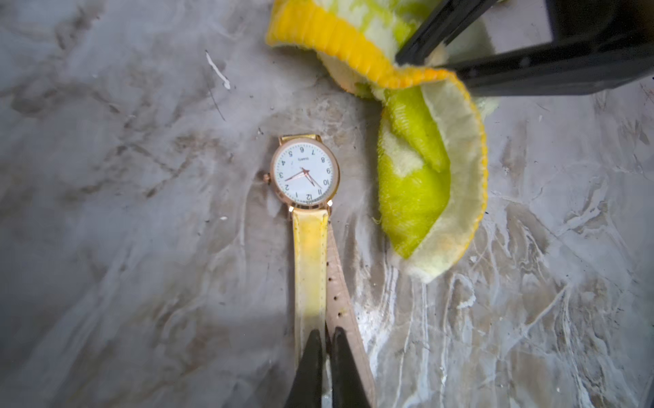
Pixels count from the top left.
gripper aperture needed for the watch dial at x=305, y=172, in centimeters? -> 2.6 cm
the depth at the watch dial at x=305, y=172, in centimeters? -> 9.7 cm
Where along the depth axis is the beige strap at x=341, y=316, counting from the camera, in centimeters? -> 9.7 cm
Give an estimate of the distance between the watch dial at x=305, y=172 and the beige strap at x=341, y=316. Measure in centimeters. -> 5.9 cm
